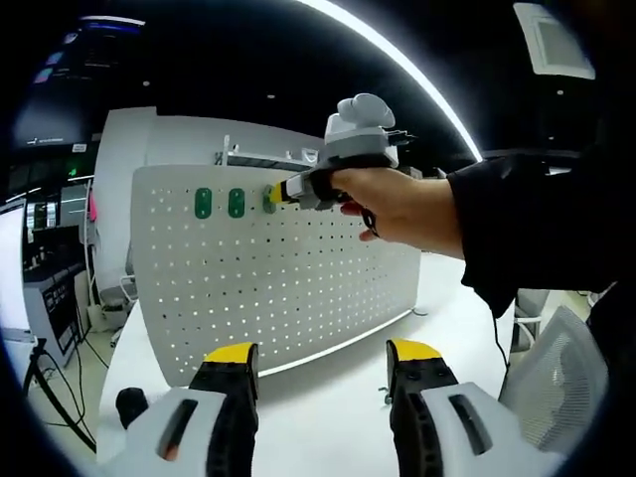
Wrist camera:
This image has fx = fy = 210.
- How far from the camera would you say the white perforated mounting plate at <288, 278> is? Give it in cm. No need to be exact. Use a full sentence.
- The distance between the lens and the white perforated mounting plate at <288, 278> is 36cm.
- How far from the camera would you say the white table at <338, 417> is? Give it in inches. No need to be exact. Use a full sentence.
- The z-distance from the camera to the white table at <338, 417> is 9in.
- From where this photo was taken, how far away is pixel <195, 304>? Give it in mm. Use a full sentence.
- Relative to the camera, pixel <195, 304> sits at a depth of 267mm.
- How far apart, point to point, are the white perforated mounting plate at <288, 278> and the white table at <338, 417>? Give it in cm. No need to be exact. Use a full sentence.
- Between the white perforated mounting plate at <288, 278> and the white table at <338, 417>, the distance is 25cm.
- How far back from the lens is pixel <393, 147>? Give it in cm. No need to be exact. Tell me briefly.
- The estimated depth of pixel <393, 147> from the camera is 21cm.
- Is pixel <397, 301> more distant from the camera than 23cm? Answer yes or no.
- Yes.
